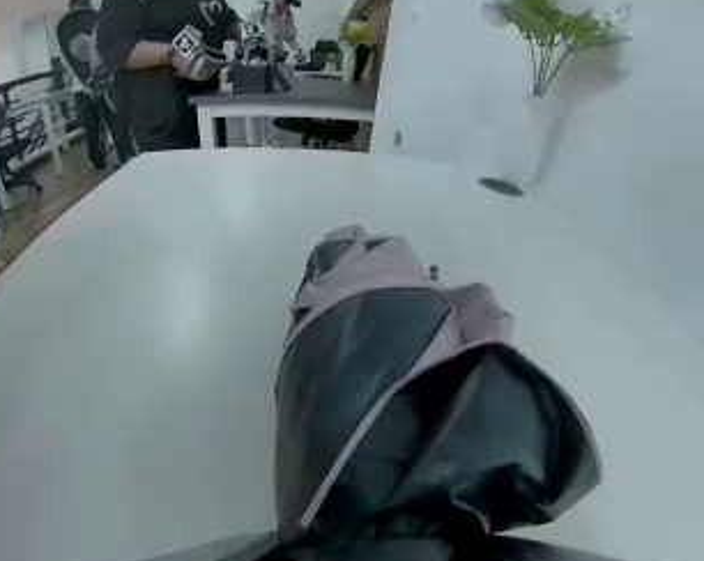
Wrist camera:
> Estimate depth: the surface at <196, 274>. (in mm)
240
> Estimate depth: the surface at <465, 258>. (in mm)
288
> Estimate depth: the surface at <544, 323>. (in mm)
227
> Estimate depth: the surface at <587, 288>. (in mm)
275
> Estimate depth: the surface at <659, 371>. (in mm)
196
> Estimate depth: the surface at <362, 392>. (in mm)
91
